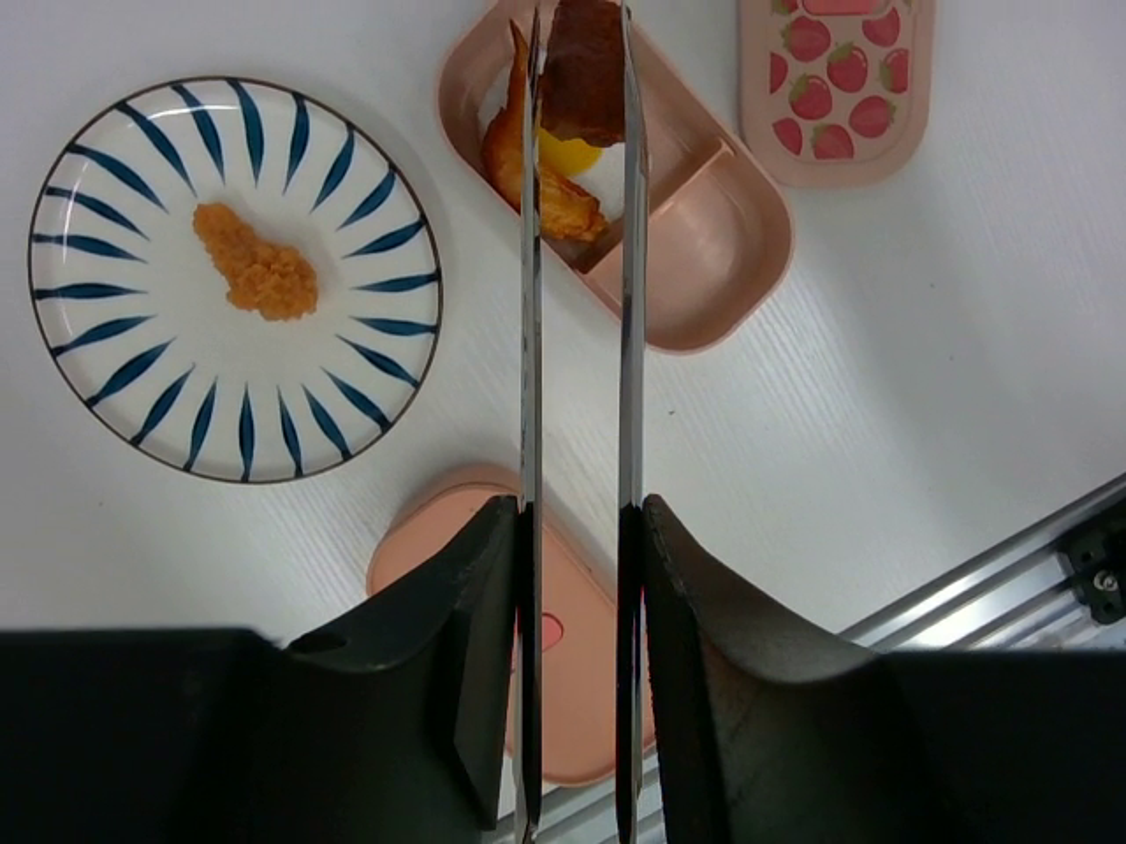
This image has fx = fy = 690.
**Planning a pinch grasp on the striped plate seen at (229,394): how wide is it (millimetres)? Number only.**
203

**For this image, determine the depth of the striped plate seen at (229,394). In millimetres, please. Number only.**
367

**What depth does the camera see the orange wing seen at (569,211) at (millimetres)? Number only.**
335

